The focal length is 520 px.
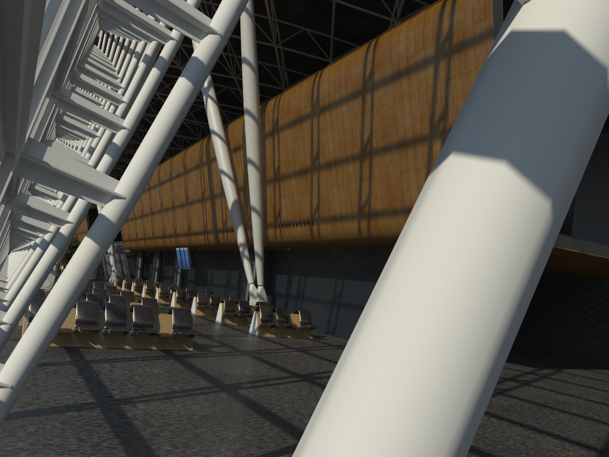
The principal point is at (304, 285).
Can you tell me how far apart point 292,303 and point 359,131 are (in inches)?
365

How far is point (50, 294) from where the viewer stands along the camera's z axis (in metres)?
2.76

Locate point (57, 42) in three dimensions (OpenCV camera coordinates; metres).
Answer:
(-1.28, -1.26, 2.71)

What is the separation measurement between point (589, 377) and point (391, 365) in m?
15.7

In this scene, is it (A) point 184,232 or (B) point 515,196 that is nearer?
(B) point 515,196

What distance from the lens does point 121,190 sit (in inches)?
113

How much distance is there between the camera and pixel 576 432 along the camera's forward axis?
7340mm

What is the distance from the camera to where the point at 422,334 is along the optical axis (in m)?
0.42

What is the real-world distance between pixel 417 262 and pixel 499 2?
11.7 meters

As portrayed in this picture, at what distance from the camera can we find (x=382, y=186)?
13720mm

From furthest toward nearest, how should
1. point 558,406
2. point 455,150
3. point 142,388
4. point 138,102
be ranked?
point 558,406 → point 142,388 → point 138,102 → point 455,150

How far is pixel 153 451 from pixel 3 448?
48.6 inches

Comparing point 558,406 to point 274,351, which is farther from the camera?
point 274,351

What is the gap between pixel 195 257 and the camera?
1195 inches

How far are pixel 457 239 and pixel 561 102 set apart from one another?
17 cm

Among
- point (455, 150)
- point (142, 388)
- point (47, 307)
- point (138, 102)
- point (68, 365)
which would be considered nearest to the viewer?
point (455, 150)

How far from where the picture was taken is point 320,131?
1582 cm

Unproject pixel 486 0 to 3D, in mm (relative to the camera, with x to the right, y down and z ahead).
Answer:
(3516, -5486, 10114)

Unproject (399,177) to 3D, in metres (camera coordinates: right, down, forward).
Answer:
(2.37, -2.69, 13.08)

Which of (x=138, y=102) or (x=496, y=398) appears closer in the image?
(x=138, y=102)

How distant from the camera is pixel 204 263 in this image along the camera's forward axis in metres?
31.9

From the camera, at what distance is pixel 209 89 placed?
21.6 m

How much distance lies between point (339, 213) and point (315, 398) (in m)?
8.82
